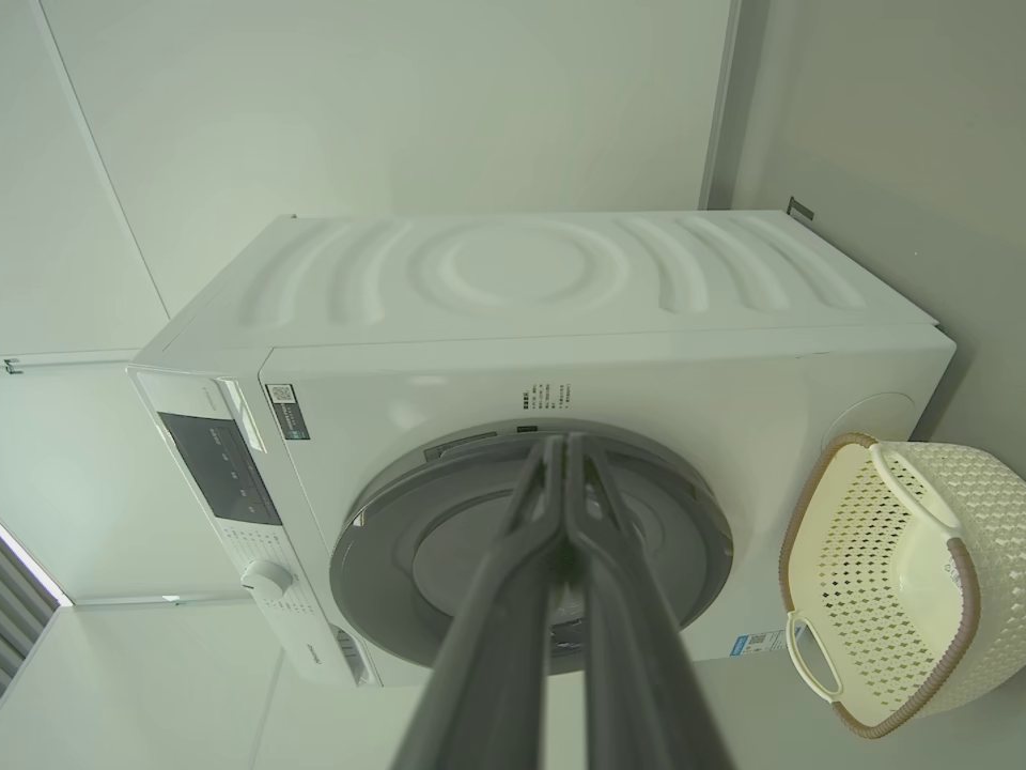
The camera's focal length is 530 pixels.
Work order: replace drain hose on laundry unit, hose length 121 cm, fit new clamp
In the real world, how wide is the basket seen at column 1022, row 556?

11.9 inches

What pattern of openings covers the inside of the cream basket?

Rows of small diamond-shaped holes

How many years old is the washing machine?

The photo can't show how old the washing machine is.

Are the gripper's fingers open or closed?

The gripper is closed, with its fingertips together or nearly so.

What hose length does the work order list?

121 cm

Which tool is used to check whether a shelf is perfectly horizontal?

A spirit level

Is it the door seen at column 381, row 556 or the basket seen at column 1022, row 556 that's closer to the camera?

the basket

